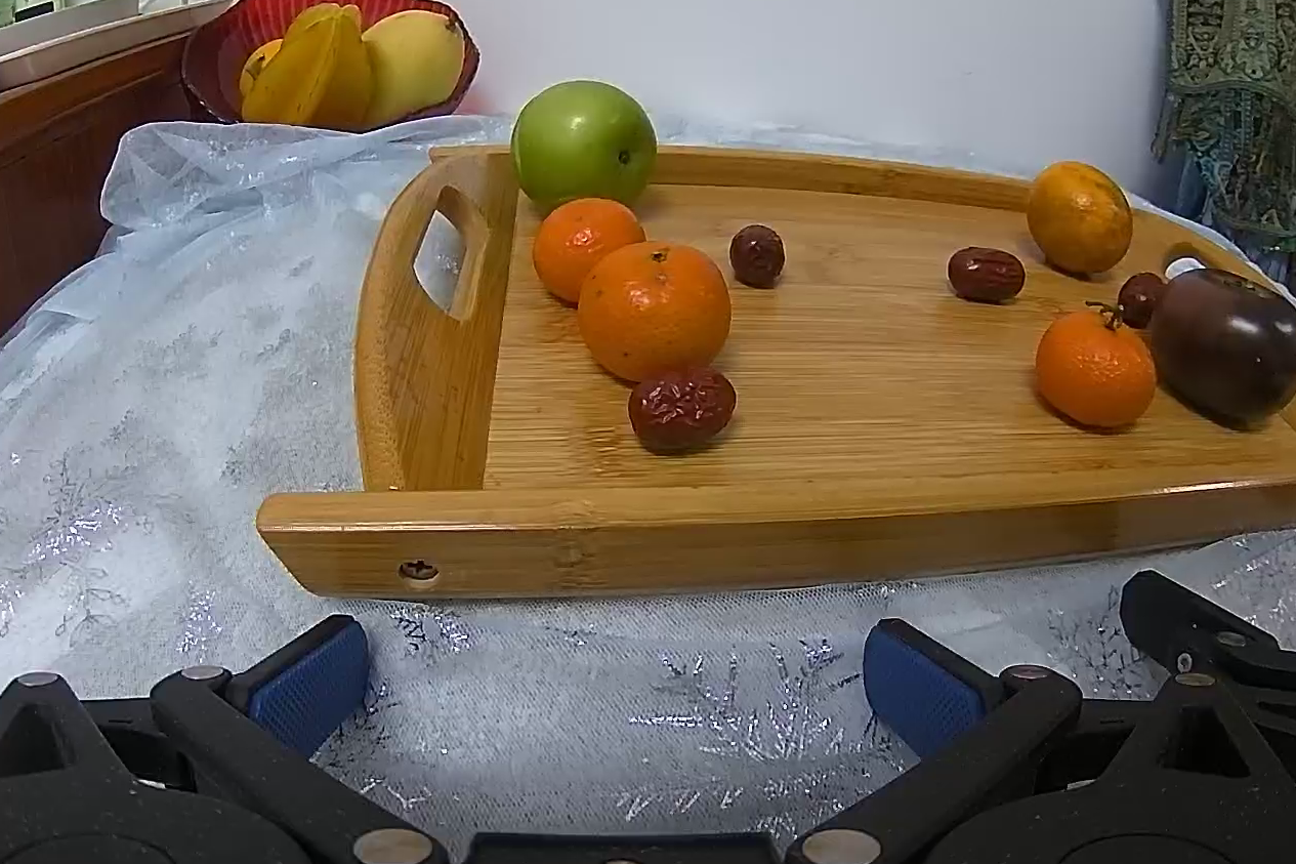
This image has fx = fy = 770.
### Going by the photo, to move the bamboo tray near 831,515 to where the dark purple fruit near 1230,345 is, would you go right or left?
Right

### The red bowl near 216,58 is where the green apple needs to go. Does it have to move closer to the camera or farther from the camera?
Farther

### Camera-relative depth: does the bamboo tray near 831,515 move closer or farther to get to the red bowl near 216,58?
Farther

### To place the red date at the red bowl near 216,58, which direction across the image would it travel, left or right?
Left

### The red date is where the green apple needs to go. Does it have to move closer to the camera or farther from the camera?
Closer

